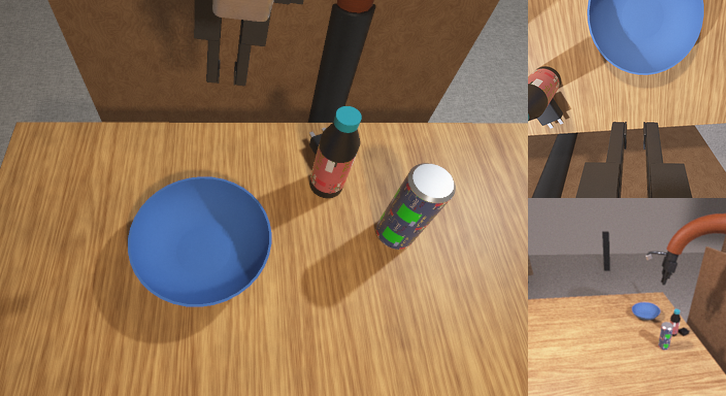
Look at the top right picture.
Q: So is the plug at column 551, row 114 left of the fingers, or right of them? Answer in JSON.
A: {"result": "left"}
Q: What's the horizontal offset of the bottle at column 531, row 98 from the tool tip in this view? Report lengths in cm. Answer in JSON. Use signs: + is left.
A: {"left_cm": 14}
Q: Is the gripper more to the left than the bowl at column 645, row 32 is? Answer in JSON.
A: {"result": true}
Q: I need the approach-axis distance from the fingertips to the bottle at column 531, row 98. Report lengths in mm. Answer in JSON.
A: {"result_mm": 102}
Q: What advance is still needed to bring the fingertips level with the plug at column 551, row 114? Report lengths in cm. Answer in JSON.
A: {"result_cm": 18}
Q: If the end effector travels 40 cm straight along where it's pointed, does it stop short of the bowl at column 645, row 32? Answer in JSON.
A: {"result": false}
